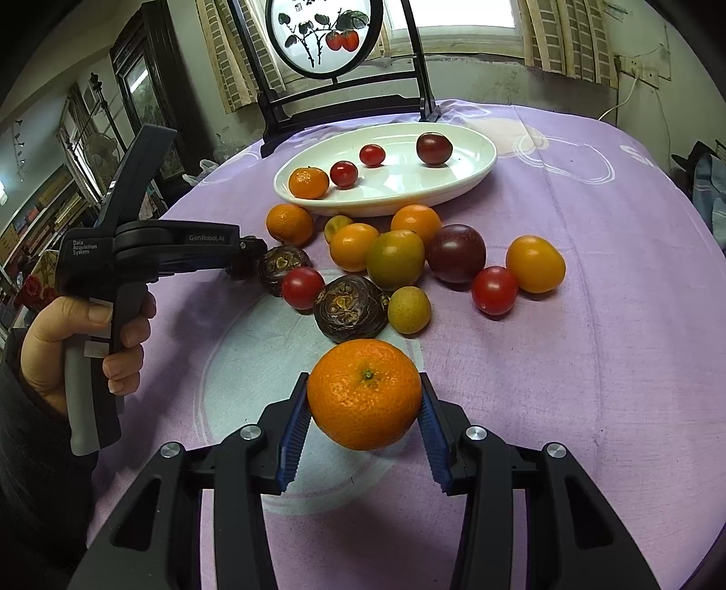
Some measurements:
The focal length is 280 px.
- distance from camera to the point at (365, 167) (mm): 317
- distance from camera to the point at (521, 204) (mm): 219
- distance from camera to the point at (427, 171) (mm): 278
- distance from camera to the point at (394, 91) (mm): 861
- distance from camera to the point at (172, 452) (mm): 59
